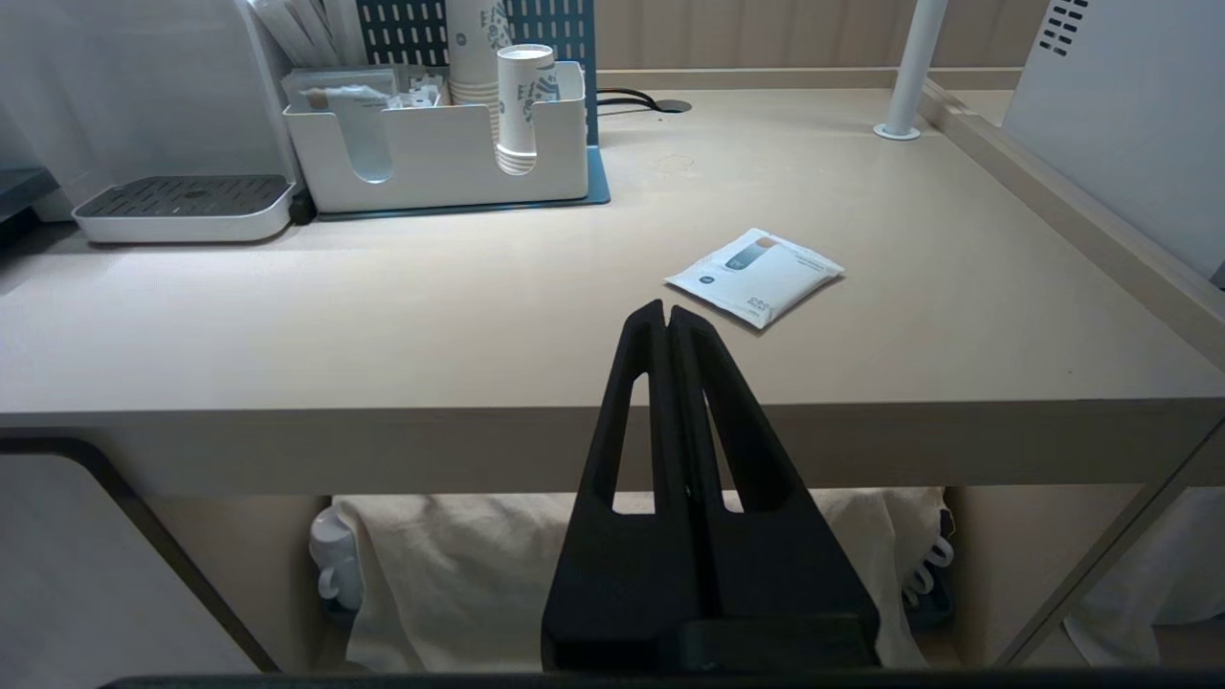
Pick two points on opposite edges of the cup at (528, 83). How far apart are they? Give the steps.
Actual size ~ 9.9 cm
Endpoints: (528, 44), (528, 154)
Size in the image = 154 - 44 = 110 px
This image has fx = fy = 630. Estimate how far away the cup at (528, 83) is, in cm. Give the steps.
Depth = focal length * actual size / size in the image = 630 * 9.9 / 110 = 56.7 cm
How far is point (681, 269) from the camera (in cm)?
55.0
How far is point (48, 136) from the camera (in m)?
0.591
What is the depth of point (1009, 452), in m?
0.453
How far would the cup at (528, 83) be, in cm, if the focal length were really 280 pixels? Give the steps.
Depth = focal length * actual size / size in the image = 280 * 9.9 / 110 = 25.2 cm
